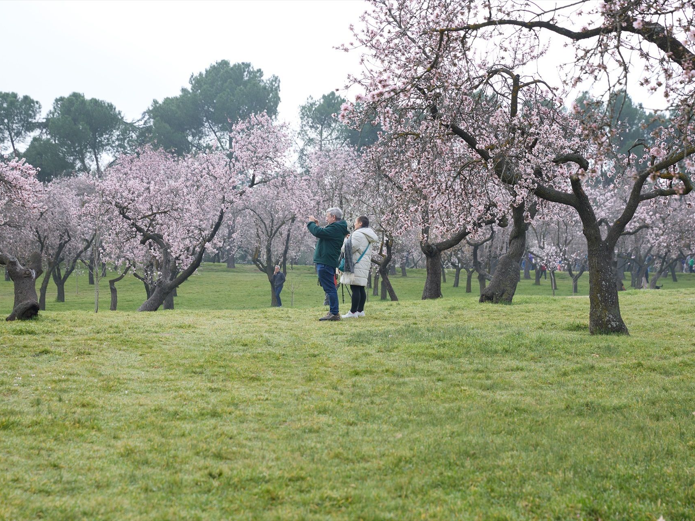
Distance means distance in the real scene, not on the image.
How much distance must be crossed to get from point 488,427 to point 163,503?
3.21m

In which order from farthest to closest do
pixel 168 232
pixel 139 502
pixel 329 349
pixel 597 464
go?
pixel 168 232
pixel 329 349
pixel 597 464
pixel 139 502

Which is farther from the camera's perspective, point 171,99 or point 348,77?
point 171,99

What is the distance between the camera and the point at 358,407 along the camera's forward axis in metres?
6.71

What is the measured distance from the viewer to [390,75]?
10.2 m

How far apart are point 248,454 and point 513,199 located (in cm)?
1330

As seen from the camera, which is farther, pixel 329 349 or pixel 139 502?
pixel 329 349

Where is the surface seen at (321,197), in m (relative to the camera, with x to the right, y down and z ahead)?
(-1.61, -3.95, 37.70)

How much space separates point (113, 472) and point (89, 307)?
34873mm

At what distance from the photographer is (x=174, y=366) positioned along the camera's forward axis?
8952mm

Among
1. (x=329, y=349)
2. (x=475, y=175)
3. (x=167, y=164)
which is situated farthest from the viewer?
(x=167, y=164)

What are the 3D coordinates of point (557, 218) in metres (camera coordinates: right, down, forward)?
(9.22, -1.85, 26.44)

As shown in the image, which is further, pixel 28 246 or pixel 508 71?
pixel 28 246

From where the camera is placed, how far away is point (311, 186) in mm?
39478

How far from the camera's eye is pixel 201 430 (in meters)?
5.79

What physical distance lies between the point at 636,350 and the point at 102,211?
22671mm

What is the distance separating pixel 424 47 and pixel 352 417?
6694 millimetres

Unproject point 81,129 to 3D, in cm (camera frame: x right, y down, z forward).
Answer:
(-2985, -1475, 6721)

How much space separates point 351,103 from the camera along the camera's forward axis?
11.0m

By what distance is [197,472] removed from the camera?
184 inches

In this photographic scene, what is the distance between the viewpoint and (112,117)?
7067 cm

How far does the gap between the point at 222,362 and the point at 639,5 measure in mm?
7302

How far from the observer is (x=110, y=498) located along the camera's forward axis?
418 cm
